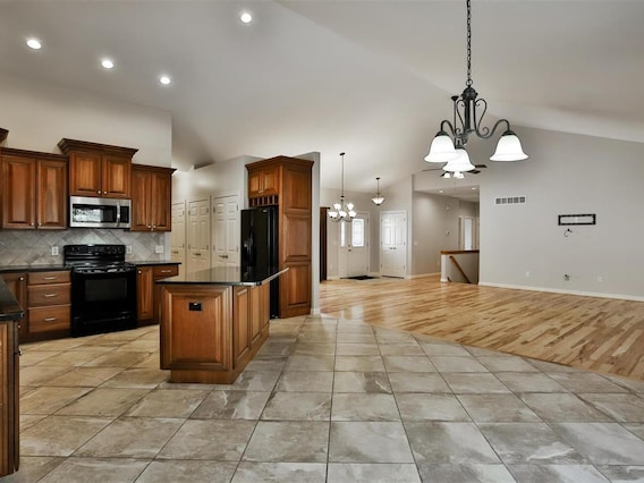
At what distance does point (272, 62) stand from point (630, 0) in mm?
3724

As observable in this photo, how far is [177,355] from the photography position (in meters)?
3.06

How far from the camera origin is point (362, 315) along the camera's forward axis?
566 centimetres

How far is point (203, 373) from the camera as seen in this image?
307cm

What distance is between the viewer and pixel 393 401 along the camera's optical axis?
267 centimetres

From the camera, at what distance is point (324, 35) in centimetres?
450

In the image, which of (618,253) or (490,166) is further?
(490,166)

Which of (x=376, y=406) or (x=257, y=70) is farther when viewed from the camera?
(x=257, y=70)

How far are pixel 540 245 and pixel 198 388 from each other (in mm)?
8062

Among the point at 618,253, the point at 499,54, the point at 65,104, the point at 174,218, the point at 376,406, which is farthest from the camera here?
the point at 174,218

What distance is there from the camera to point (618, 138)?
22.5 ft

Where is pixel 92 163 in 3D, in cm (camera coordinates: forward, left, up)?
(469, 289, 98)

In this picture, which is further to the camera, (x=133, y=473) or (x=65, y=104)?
(x=65, y=104)

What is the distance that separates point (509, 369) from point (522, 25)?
3.15m

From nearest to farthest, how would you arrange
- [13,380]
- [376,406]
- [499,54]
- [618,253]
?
[13,380] < [376,406] < [499,54] < [618,253]

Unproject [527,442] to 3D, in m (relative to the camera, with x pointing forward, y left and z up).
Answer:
(2.11, -1.23, -1.20)

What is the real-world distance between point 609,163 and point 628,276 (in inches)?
90.4

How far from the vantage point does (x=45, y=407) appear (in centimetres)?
265

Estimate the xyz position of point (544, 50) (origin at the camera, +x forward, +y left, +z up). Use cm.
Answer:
(354, -223, 191)

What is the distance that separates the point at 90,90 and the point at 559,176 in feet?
29.0

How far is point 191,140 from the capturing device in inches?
262

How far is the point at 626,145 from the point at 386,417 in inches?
307

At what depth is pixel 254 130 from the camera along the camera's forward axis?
6.39 m
